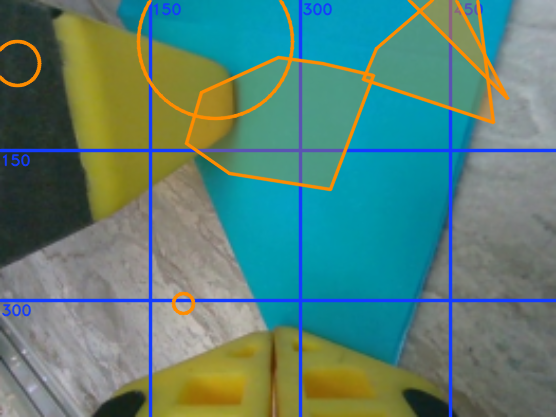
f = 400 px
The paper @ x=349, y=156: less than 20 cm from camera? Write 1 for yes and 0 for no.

1

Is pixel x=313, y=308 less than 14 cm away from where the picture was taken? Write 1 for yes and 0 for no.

1

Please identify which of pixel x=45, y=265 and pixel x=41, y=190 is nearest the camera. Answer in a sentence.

It's pixel x=41, y=190.

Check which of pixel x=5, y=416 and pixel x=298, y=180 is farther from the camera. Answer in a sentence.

The farther one is pixel x=5, y=416.

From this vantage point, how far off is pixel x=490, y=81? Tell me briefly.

About 6.2 cm from the camera.

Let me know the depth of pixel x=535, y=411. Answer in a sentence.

It's roughly 7.0 cm from the lens.

